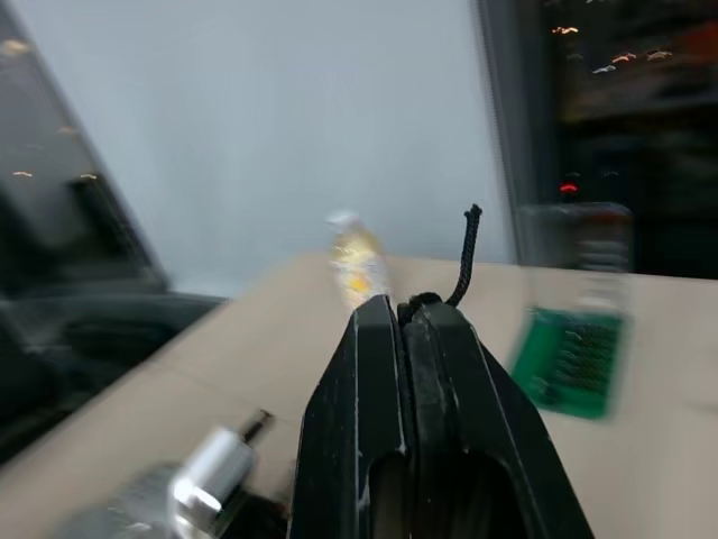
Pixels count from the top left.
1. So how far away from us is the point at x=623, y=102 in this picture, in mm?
It's 835 mm away.
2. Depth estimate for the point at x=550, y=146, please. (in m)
About 0.835 m from the camera.
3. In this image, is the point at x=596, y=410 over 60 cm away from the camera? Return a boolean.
false
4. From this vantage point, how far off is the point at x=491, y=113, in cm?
76.4 cm or so.
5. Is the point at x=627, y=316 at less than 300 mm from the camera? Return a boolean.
false
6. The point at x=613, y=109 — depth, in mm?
Around 842 mm.
